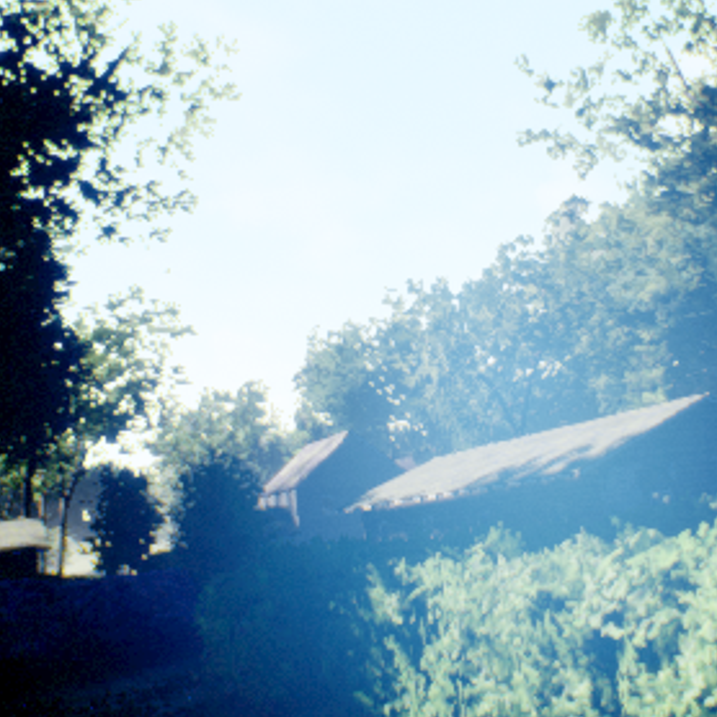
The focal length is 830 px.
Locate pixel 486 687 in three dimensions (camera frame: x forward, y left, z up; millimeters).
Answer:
(9055, -1441, -3553)

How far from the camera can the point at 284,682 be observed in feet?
44.4

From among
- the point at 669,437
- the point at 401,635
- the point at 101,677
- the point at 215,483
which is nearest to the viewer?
the point at 401,635

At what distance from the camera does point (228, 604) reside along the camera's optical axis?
13973 mm

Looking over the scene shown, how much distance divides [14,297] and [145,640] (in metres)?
27.3

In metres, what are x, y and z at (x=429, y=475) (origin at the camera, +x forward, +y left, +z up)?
(41.28, -3.77, -5.80)

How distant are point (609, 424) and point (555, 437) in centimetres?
353

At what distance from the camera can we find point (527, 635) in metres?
8.34

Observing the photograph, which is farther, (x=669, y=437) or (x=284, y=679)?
(x=669, y=437)

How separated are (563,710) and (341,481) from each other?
63.4m

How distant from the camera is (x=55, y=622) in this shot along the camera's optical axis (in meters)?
23.2

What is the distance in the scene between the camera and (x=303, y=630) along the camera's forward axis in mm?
14165

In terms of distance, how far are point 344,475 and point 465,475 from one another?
35832 mm

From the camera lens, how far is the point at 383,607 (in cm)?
1164

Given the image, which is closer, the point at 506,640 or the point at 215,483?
the point at 506,640

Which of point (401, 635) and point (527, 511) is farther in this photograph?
point (527, 511)

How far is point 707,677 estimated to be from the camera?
6.20 m

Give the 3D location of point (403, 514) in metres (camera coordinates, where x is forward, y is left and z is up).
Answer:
(40.42, -2.44, -7.50)

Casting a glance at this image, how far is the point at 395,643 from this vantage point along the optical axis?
11218 mm

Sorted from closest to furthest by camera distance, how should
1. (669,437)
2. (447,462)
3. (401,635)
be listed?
(401,635) < (669,437) < (447,462)

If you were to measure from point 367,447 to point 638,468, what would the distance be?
1790 inches

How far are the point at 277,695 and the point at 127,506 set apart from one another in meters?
35.7

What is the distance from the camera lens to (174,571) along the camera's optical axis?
81.1 feet
